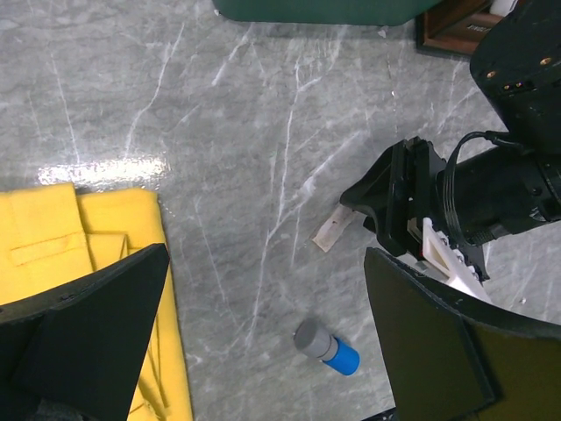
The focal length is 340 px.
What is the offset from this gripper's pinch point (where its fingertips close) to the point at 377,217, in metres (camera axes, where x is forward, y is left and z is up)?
(0.095, -0.076, 0.014)

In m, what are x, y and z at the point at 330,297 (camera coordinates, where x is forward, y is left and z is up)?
(0.356, -0.053, -0.088)

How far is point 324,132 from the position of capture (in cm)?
34.9

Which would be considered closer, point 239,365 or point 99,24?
point 99,24

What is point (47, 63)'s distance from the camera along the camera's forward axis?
269mm

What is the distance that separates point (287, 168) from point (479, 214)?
0.175 meters

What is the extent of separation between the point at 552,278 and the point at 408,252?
1.267 feet

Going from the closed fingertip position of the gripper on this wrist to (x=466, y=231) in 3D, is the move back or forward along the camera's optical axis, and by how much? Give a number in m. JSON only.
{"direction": "forward", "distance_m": 0.074}

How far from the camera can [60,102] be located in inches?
10.73

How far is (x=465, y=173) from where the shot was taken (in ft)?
0.730

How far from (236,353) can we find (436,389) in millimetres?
273

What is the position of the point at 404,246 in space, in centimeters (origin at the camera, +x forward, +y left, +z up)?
(22.1, -8.1, -2.2)

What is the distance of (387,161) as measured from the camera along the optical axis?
28.7 cm

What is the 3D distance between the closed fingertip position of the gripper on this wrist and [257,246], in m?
0.181

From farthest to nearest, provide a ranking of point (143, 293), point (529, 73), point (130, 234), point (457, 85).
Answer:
point (457, 85) → point (130, 234) → point (529, 73) → point (143, 293)

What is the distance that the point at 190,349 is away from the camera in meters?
0.311

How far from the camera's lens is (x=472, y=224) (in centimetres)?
21.9

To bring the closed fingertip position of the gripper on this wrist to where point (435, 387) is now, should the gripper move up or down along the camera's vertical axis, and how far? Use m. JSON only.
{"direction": "down", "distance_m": 0.024}

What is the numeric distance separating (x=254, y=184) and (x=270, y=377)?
19.0 cm

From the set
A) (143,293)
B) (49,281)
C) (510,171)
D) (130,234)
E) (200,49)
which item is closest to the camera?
(143,293)

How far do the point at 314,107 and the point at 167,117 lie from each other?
0.465 feet

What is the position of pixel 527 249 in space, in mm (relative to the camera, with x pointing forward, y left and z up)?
(449, -328, -49)

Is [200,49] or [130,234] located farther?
[200,49]

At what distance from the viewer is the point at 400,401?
0.105m

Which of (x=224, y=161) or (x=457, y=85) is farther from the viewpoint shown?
(x=457, y=85)

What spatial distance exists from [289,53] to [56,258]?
270 mm

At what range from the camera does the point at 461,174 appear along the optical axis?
22.4 centimetres
